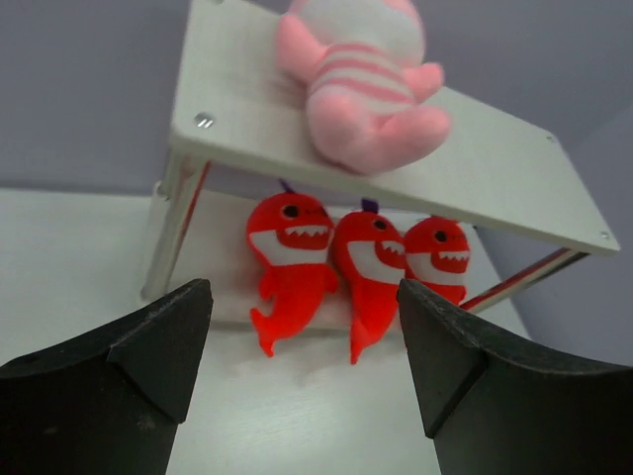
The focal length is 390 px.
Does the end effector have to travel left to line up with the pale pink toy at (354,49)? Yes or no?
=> no
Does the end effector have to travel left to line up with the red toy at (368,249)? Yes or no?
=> no
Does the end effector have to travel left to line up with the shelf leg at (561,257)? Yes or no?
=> no
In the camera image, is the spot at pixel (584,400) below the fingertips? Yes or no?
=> Yes.
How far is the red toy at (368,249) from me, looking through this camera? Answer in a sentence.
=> Seen from the camera, the red toy at (368,249) lies at a depth of 21.3 inches.
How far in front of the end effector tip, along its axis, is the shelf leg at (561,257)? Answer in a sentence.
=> The forward offset of the shelf leg at (561,257) from the gripper's fingertips along the tool axis is 8.0 inches.
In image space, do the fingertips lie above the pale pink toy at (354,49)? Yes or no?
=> No.
